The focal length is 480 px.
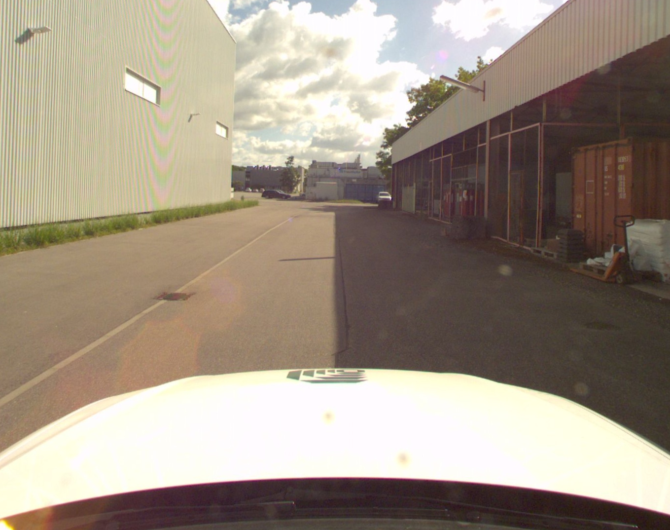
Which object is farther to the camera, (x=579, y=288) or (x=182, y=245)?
(x=182, y=245)

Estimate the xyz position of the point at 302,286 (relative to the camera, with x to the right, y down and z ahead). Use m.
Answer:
(-0.56, 0.31, 8.00)

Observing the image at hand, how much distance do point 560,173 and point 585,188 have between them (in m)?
3.50

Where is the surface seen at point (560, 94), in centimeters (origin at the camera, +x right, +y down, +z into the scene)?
(850, -636, 1763)

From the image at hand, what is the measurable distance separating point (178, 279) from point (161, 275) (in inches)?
20.2

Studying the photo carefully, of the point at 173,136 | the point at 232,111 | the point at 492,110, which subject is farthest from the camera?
the point at 232,111

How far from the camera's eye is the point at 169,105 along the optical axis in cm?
2523

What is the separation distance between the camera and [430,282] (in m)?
8.29

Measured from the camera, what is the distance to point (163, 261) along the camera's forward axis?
1039 cm

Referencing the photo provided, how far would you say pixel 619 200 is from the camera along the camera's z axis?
32.7 feet

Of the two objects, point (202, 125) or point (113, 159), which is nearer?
point (113, 159)

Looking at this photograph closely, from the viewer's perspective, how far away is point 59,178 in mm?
15624

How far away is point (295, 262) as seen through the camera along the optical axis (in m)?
10.5

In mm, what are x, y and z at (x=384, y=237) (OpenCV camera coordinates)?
(1644, -984, 16342)

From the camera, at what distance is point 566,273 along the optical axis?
9078 millimetres

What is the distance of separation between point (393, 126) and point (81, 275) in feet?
156

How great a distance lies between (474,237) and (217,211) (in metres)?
16.6

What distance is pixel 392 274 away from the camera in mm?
9066

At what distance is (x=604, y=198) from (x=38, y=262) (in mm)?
11785

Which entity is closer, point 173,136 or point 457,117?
point 457,117

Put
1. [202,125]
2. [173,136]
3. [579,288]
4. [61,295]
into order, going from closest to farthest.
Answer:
[61,295], [579,288], [173,136], [202,125]

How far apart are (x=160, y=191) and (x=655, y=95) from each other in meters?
22.4

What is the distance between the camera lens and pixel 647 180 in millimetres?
9413
